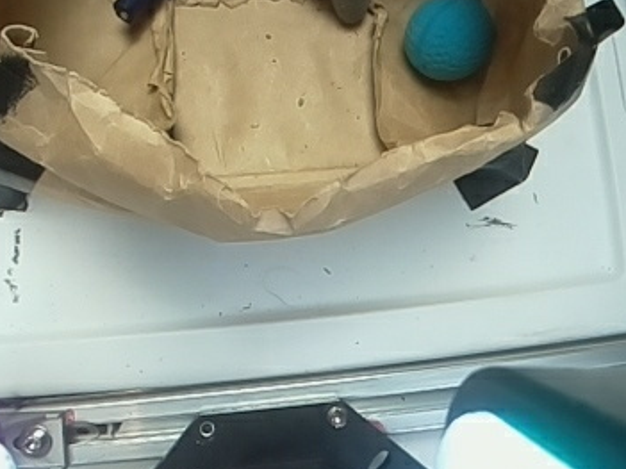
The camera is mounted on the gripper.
Give me the range from the camera to the spot at (494, 100).
(A) 292 millimetres (B) 605 millimetres
A
Depth of the spot at (293, 93) from the viewer?
(A) 301 millimetres (B) 169 millimetres
A
Measure the straight-line distance from the spot at (102, 455) to the spot at (414, 31).
(A) 251 millimetres (B) 497 millimetres (C) 353 millimetres
A
